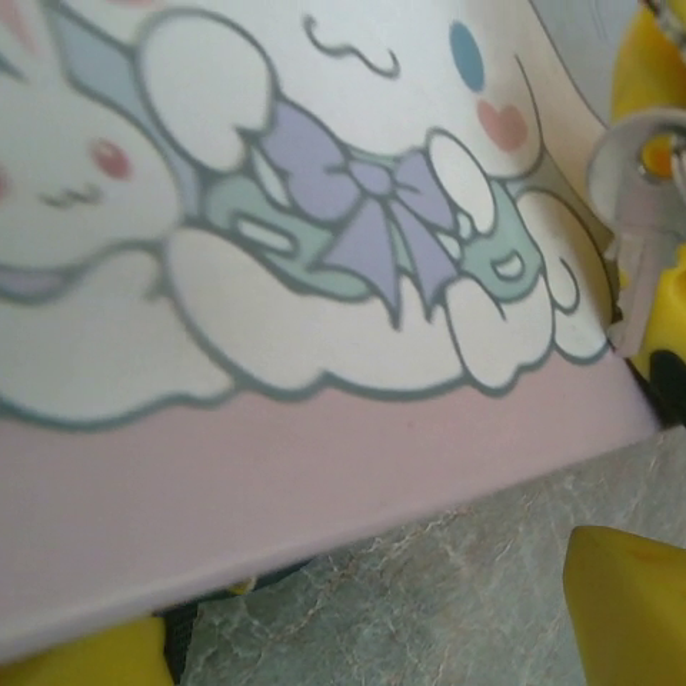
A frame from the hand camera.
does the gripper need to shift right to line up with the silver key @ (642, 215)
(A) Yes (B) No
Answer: A
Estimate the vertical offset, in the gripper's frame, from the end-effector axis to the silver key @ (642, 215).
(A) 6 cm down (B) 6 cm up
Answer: B
